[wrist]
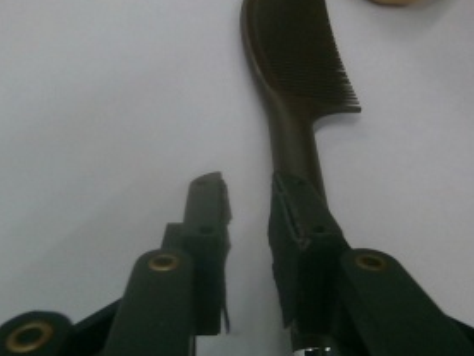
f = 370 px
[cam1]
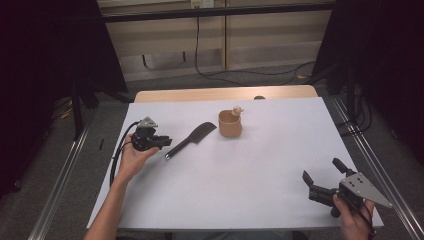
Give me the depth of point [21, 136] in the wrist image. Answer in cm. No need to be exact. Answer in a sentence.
Point [21, 136] in the wrist image is at a depth of 16 cm.
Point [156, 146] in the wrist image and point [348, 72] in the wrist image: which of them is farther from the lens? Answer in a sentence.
Of the pair point [156, 146] in the wrist image and point [348, 72] in the wrist image, the one farther out is point [348, 72] in the wrist image.
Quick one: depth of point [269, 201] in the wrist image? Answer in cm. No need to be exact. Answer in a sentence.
Measured from the camera, point [269, 201] in the wrist image is 16 cm away.
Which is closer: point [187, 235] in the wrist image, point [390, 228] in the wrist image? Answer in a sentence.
The nearer to the camera, of point [187, 235] in the wrist image and point [390, 228] in the wrist image, is point [187, 235] in the wrist image.
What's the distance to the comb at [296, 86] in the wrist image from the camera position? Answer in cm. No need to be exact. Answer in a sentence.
Seen from the camera, the comb at [296, 86] in the wrist image lies at a depth of 18 cm.
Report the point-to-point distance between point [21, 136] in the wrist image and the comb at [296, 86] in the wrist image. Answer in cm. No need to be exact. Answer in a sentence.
As the crow flies, point [21, 136] in the wrist image to the comb at [296, 86] in the wrist image is 13 cm.
